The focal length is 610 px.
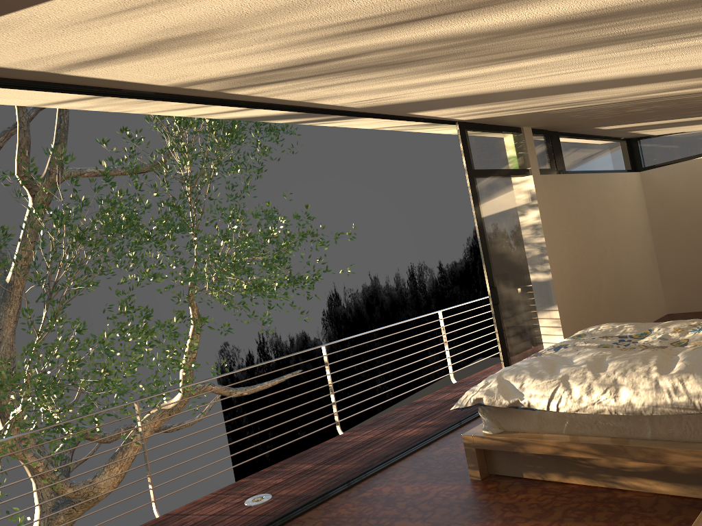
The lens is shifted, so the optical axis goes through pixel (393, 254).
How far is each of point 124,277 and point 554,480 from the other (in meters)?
7.35

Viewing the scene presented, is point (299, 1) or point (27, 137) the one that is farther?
point (27, 137)

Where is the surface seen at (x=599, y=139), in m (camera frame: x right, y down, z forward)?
(2.62, -1.46, 7.70)

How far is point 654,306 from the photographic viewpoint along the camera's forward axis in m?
7.96

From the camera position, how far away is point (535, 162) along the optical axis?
6183 mm

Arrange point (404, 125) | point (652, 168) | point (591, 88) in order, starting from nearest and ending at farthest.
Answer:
point (591, 88), point (404, 125), point (652, 168)

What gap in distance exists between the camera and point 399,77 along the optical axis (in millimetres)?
3284

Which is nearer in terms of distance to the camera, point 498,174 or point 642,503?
point 642,503

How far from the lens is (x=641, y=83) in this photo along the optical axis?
399 cm

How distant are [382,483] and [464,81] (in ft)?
8.25

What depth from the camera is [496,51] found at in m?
2.85

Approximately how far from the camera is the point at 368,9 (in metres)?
2.12

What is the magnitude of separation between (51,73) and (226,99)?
3.40 ft

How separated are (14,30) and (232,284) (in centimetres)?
551

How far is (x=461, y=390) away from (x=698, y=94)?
3.32m

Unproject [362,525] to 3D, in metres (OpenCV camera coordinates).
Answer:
(-0.17, 1.45, 3.24)

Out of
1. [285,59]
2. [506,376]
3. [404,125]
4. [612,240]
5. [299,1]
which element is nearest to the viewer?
[299,1]

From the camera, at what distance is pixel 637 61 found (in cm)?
330

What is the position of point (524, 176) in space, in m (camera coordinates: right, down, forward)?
(1.31, -0.78, 6.05)

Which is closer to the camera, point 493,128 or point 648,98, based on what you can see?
point 648,98

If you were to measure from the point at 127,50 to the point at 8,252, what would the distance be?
35.5 ft

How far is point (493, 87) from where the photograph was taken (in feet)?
12.4

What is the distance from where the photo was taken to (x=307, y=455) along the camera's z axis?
471cm
